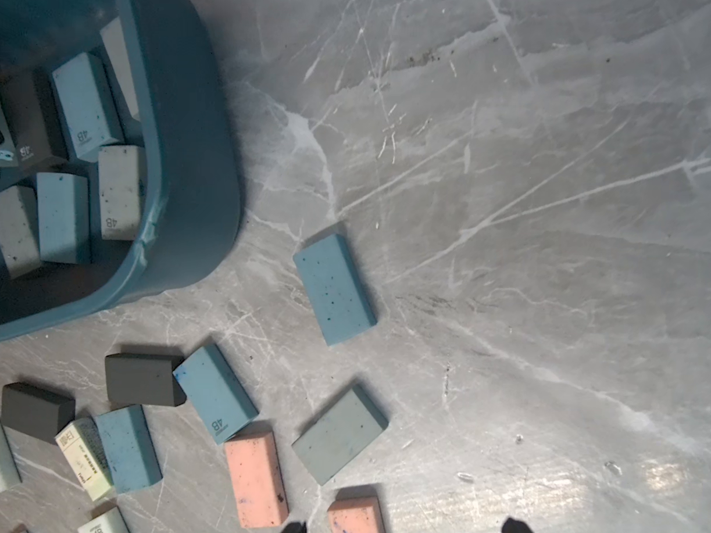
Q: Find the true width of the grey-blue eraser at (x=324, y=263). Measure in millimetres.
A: 26 millimetres
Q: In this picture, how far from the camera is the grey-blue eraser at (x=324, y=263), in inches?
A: 7.3 inches
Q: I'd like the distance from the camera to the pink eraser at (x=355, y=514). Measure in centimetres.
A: 19.2 centimetres
